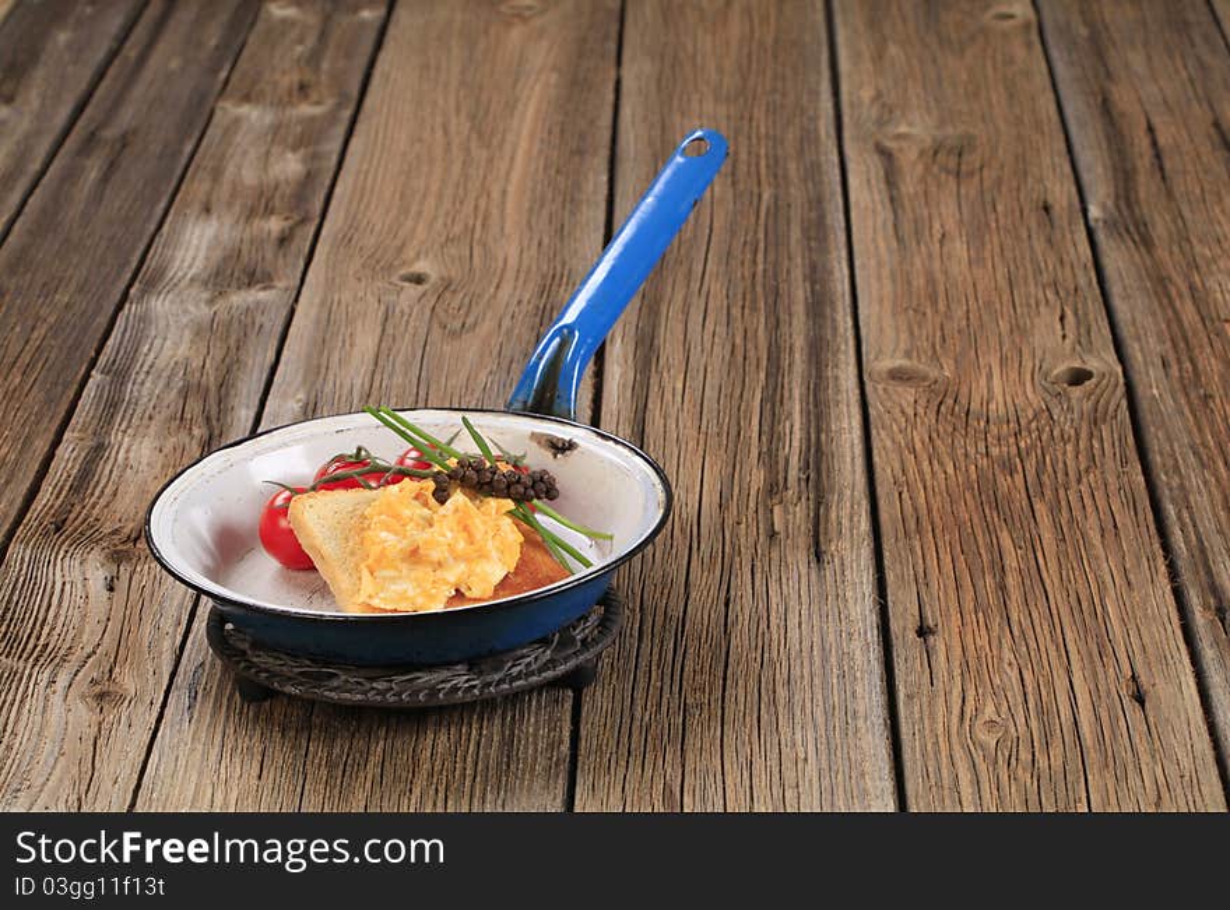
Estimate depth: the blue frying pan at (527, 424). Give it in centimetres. It's about 95.7 centimetres away.
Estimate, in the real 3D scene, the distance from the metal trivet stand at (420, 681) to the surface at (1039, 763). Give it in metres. ~0.216 metres
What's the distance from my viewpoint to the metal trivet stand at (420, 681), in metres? Looks like 0.877 metres.
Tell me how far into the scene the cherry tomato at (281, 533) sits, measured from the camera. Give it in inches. It's roughly 36.1 inches from the lens.
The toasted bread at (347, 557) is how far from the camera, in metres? The toasted bread at (347, 557) sits about 0.885 metres away.
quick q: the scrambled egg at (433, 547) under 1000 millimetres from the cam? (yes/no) yes
